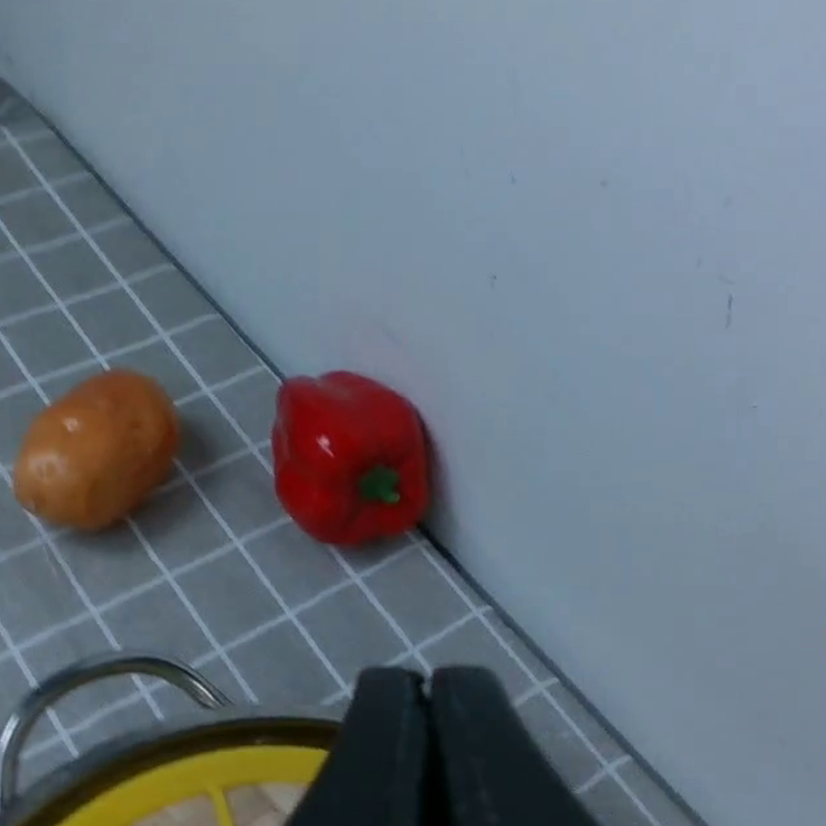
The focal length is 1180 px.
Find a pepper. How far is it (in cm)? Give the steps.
Position in the image: (352, 459)
Opposite edges: (350, 373), (350, 545)
Apparent size = 545 - 373 = 172 px
Physical size ≈ 8.3 cm
Distance = focal length * physical size / apparent size = 1180 * 8.3 / 172 = 56.9 cm
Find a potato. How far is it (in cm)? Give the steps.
Position in the image: (103, 439)
Opposite edges: (28, 511), (164, 394)
Apparent size = sqrt((164 - 28)^2 + (511 - 394)^2) = 179 px
Physical size ≈ 8.3 cm
Distance = focal length * physical size / apparent size = 1180 * 8.3 / 179 = 54.7 cm
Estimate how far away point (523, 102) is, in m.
0.440
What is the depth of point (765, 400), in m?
0.408
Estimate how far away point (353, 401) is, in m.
0.554
